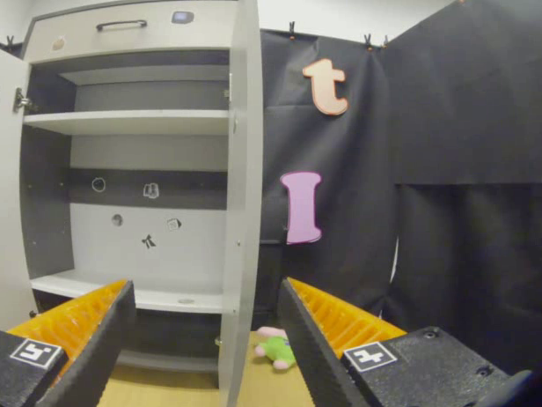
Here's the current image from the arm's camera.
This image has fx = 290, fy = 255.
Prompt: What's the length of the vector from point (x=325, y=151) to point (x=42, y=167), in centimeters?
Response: ~100.8 cm.

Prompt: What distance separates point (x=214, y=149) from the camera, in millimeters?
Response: ~792 mm.

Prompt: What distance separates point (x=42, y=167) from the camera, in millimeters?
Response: ~543 mm.

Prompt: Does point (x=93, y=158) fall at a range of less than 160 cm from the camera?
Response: Yes.

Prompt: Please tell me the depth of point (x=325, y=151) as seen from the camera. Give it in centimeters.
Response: ~112.6 cm.

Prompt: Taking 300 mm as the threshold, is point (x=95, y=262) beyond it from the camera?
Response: Yes.

